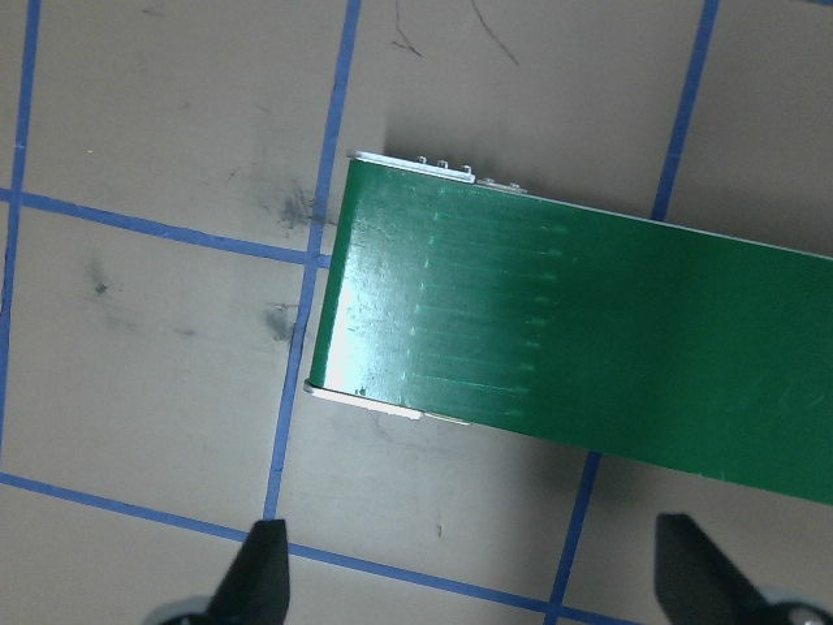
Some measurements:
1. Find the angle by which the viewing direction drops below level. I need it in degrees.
About 80 deg
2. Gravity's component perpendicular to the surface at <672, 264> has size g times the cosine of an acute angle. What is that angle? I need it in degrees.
About 1 deg
